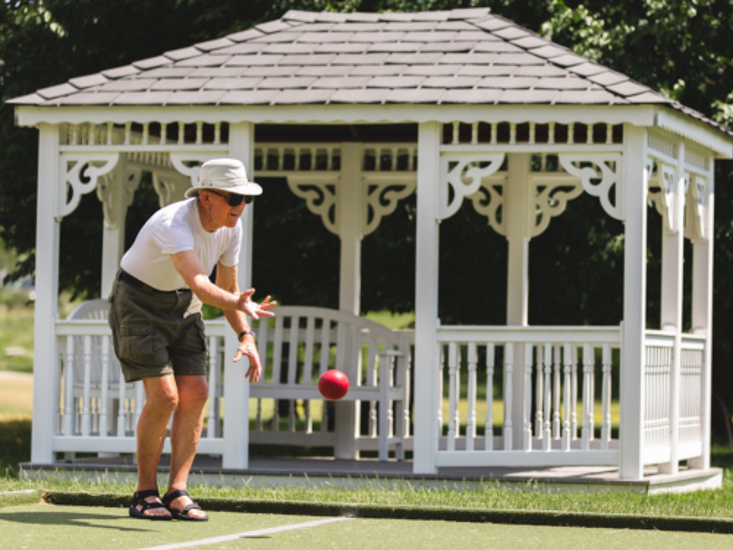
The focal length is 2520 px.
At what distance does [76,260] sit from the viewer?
105ft

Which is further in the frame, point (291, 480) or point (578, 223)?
point (578, 223)

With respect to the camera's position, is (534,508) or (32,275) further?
(32,275)

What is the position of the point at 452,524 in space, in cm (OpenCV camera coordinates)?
(46, 133, 1349)

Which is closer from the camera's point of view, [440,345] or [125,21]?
[440,345]

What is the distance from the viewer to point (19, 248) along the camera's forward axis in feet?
104

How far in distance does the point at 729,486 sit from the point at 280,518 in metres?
7.59

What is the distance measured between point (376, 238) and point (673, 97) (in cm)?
561

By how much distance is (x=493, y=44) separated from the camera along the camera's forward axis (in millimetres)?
19687

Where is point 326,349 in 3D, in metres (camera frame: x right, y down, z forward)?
(-0.34, 0.62, 21.05)

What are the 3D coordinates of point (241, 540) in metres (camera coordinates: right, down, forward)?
(-0.58, 1.23, 11.68)

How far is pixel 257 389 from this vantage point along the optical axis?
828 inches

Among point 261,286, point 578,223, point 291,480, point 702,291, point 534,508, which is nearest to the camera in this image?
point 534,508

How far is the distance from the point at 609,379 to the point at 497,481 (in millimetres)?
1118

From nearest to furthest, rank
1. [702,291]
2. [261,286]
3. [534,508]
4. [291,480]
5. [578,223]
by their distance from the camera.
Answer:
[534,508]
[291,480]
[702,291]
[578,223]
[261,286]

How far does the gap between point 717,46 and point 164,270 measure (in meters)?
18.0

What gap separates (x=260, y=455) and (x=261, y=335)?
4.16m

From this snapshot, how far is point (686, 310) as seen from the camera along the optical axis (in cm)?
3009

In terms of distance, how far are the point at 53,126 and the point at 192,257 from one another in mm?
6546

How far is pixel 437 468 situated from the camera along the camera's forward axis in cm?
1919

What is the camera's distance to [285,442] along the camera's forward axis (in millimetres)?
22078

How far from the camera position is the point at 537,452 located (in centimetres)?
1794

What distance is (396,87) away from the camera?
18.2m
